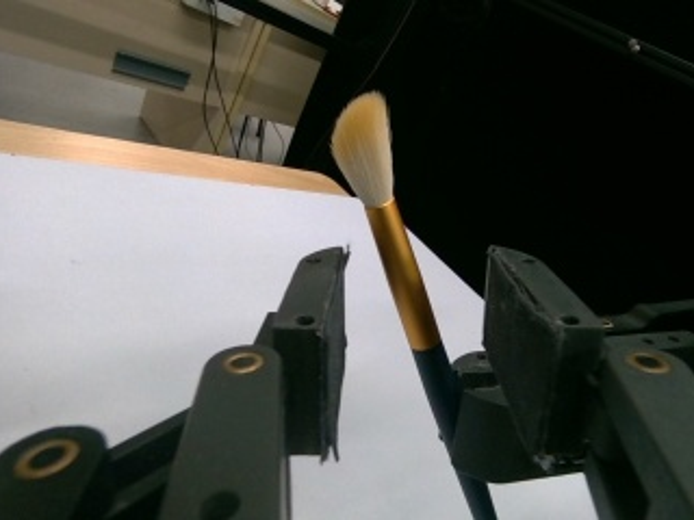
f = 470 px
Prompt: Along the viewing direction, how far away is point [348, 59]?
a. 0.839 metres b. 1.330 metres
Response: b. 1.330 metres

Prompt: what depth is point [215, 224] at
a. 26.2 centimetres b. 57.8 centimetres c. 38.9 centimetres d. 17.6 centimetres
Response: c. 38.9 centimetres

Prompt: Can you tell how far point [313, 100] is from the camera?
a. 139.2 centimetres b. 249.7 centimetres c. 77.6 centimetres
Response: a. 139.2 centimetres

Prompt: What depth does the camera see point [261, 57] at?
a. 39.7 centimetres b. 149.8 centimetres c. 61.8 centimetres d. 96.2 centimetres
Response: b. 149.8 centimetres

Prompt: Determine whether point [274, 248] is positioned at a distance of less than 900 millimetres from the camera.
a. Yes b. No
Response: a. Yes

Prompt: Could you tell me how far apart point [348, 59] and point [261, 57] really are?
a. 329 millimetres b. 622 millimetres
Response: a. 329 millimetres

